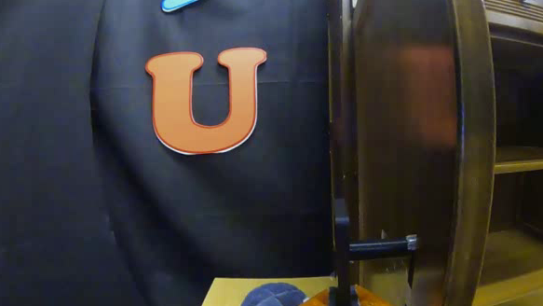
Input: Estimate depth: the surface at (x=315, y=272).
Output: The surface at (x=315, y=272) sits about 0.765 m away.
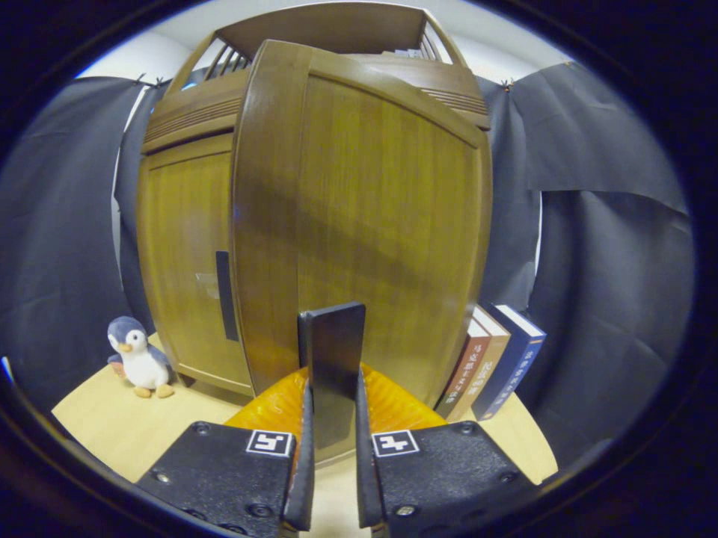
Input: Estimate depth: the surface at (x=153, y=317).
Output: The surface at (x=153, y=317) sits about 0.345 m away.
